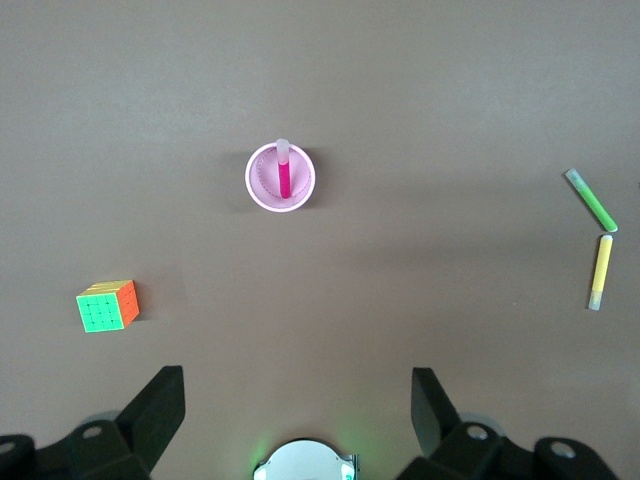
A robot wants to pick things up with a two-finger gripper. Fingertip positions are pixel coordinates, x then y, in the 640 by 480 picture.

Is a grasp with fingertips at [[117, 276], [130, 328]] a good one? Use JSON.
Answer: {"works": true}

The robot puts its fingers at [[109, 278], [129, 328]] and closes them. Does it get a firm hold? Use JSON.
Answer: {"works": true}

